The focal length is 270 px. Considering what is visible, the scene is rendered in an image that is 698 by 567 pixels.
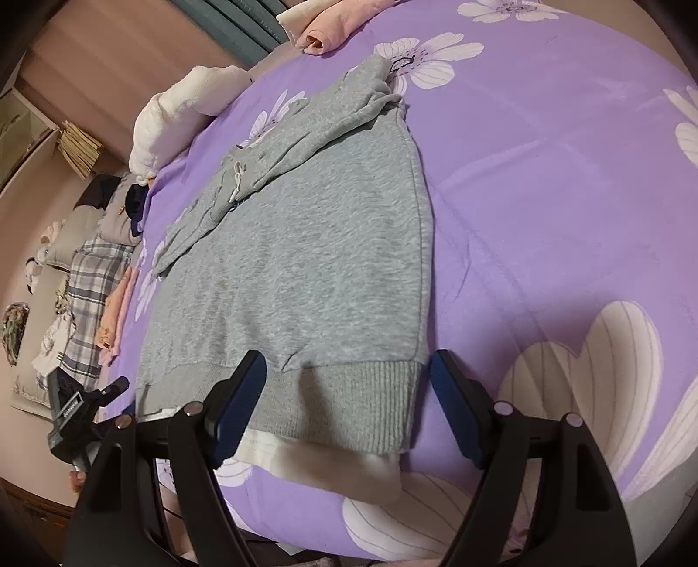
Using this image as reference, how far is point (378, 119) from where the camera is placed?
20.6 centimetres

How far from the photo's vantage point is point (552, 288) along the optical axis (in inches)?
3.65

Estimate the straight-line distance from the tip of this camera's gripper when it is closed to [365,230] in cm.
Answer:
7.5

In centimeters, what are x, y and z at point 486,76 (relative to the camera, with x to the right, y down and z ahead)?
(12.9, -20.0, 17.1)

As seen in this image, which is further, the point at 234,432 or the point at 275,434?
the point at 275,434

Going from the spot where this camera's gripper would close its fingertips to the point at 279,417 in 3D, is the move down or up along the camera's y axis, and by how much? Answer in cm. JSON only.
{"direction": "down", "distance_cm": 3.2}

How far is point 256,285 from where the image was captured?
0.651ft

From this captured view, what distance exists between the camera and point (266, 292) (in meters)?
0.188

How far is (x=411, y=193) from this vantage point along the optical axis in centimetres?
14.7

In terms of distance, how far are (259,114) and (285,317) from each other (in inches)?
20.95

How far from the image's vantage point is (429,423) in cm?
10.1

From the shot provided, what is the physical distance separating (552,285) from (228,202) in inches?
13.79

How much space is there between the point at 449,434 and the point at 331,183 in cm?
18.6

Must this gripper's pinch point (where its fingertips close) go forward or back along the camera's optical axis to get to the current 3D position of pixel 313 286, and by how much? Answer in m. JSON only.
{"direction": "forward", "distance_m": 0.036}

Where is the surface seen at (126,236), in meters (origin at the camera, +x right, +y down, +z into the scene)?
(-0.933, -0.208, 0.816)

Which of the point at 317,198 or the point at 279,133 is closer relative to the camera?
the point at 317,198

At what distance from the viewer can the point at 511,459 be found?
49mm

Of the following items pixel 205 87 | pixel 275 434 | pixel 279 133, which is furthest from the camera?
pixel 205 87

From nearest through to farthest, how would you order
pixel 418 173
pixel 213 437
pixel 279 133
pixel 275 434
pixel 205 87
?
pixel 213 437
pixel 275 434
pixel 418 173
pixel 279 133
pixel 205 87

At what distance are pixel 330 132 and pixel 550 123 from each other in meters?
0.190

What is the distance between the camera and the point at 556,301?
0.294ft

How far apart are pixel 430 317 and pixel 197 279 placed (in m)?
0.255

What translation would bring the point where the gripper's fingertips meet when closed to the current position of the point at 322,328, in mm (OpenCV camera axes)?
(-17, -14, 17)

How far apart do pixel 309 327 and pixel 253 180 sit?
218 mm

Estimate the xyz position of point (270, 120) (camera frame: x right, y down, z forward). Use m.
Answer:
(-0.153, -0.318, 0.428)

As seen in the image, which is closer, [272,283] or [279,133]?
[272,283]

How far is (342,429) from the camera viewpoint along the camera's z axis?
103 mm
